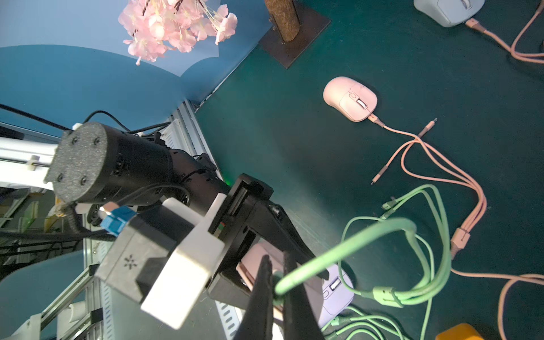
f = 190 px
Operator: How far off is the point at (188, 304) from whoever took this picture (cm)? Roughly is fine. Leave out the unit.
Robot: 9
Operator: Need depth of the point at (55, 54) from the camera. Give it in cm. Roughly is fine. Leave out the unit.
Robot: 41
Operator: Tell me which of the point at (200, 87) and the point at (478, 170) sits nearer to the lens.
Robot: point at (478, 170)
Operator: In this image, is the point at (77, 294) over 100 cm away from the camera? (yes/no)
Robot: No.
